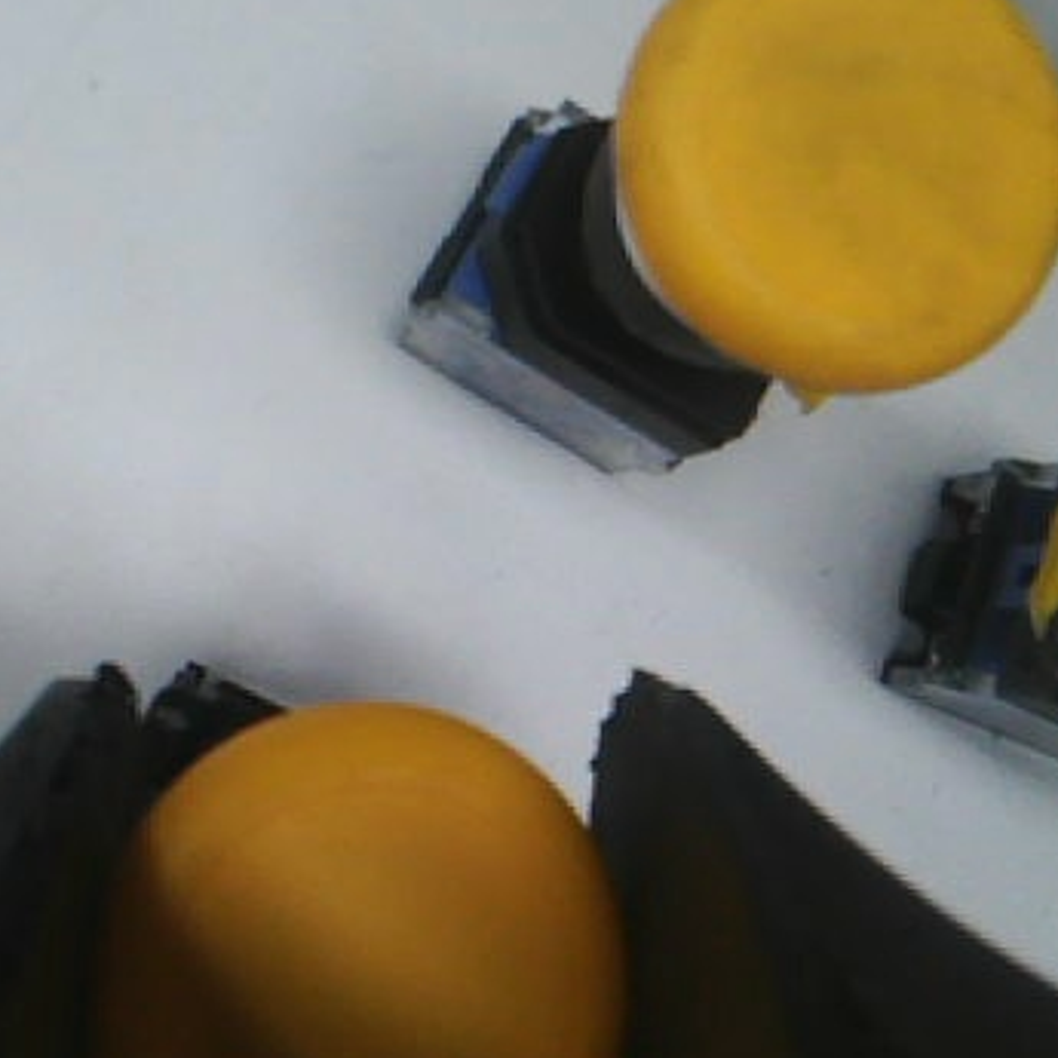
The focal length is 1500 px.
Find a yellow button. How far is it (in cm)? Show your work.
Pixel: (841, 136)
Opposite edges: (638, 53), (1052, 260)
Apparent span = sqrt((1052 - 638)^2 + (260 - 53)^2) = 463 px
Actual span: about 3.7 cm
Depth = focal length * actual span / apparent span = 1500 * 3.7 / 463 = 12.0 cm
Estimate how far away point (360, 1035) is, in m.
0.10
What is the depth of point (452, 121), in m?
0.19
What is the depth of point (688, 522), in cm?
19.1
